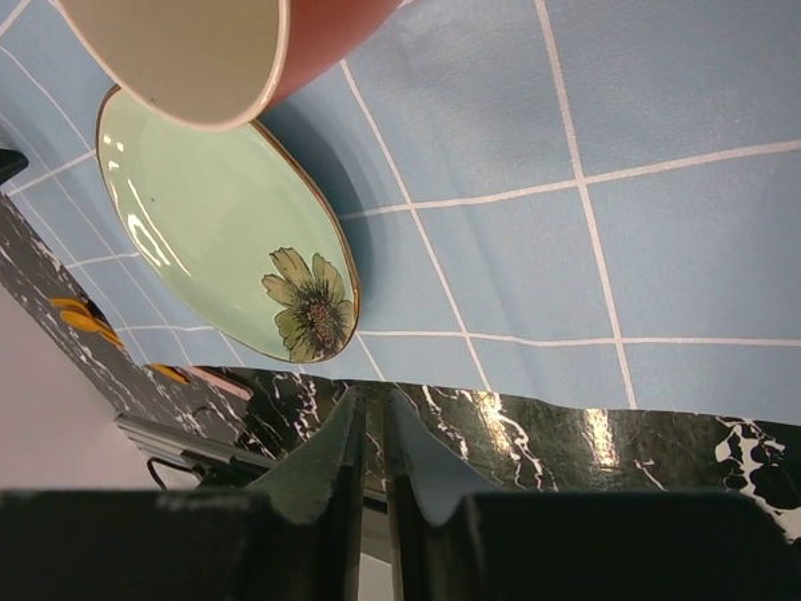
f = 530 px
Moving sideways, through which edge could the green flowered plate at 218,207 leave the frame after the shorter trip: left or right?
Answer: Left.
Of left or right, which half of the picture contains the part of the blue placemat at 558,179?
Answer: Right.
